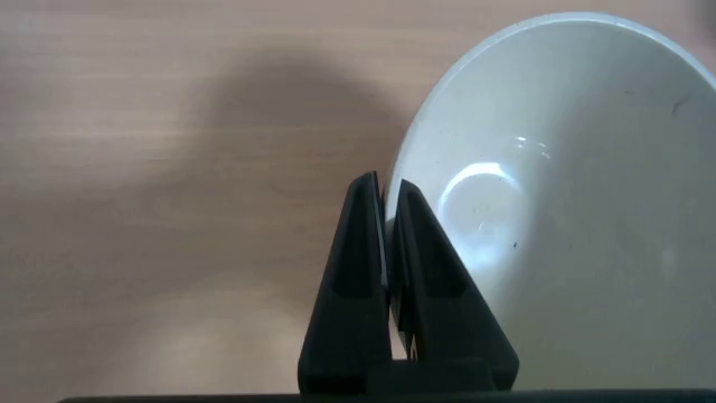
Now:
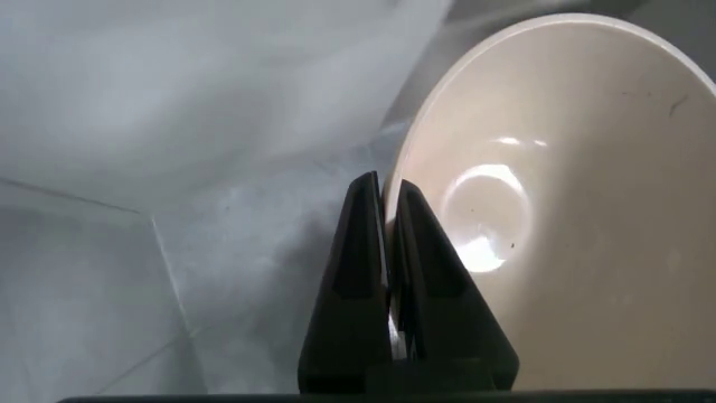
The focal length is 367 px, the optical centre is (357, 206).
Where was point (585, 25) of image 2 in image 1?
moved
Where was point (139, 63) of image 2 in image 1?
out of view
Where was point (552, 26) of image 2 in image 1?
moved
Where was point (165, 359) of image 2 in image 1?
out of view
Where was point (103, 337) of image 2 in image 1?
out of view
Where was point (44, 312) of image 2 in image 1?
out of view
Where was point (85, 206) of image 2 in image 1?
out of view
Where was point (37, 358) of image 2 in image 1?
out of view
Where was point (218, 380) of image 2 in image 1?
out of view
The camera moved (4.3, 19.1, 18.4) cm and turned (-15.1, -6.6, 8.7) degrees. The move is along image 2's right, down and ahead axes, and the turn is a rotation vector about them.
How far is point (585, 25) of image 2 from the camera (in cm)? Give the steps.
Same point in image 1: it moved, so can't triangulate
Depth by eye ~ 11.9 cm
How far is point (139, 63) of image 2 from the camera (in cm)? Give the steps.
Same point in image 1: out of view, so can't triangulate
Depth by eye ~ 20.8 cm
